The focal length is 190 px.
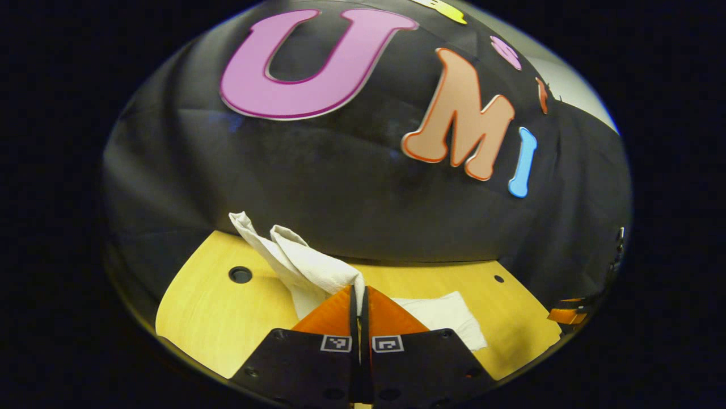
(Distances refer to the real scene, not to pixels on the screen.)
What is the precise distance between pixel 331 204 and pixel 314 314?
0.220m

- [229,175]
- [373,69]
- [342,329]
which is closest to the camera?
[342,329]

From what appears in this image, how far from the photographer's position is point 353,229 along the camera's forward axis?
33.1 cm

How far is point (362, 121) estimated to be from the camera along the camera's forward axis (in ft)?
0.738

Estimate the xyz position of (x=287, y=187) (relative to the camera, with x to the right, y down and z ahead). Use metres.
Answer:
(-0.120, -0.036, 0.272)

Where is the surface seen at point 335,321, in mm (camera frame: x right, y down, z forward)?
(-16, 77, 87)

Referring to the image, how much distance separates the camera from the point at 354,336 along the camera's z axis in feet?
0.240

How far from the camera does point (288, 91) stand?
0.186m

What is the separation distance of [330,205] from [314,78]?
0.227m

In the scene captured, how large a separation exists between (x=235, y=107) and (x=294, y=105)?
101 millimetres

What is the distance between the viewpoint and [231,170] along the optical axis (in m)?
0.242

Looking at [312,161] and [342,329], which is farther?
[312,161]

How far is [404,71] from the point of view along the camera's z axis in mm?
182

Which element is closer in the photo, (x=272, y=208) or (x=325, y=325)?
(x=325, y=325)

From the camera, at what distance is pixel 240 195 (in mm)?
270

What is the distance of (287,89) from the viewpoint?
18.5cm

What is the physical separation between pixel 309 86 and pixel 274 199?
21.1 centimetres
